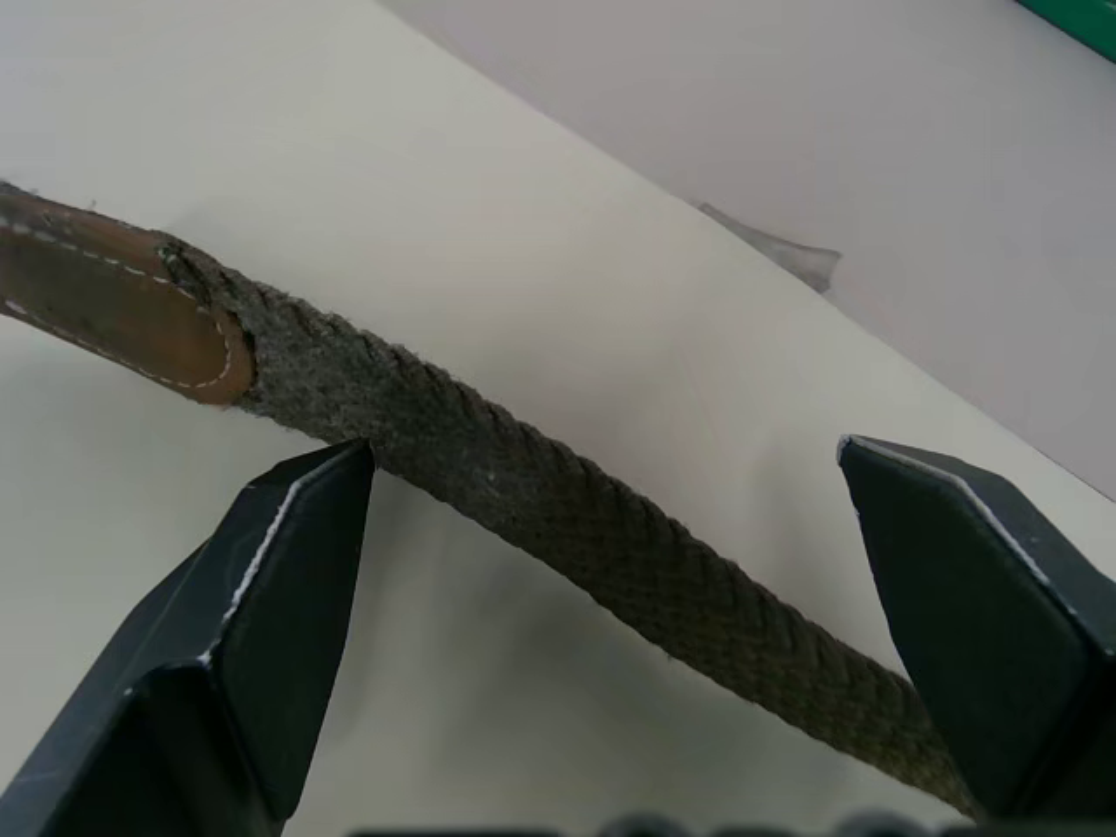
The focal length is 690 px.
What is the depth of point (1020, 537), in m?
0.07
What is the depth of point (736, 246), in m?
0.16
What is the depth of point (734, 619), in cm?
9.0
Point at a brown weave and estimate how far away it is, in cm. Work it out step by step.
Location: (332, 382)
Endpoints: (548, 564), (602, 471)
Size in the image = √((602 - 548)² + (564 - 471)²) = 108 px
Actual size ≈ 1.5 cm
Depth = focal length · actual size / size in the image = 690 · 1.5 / 108 = 9.6 cm
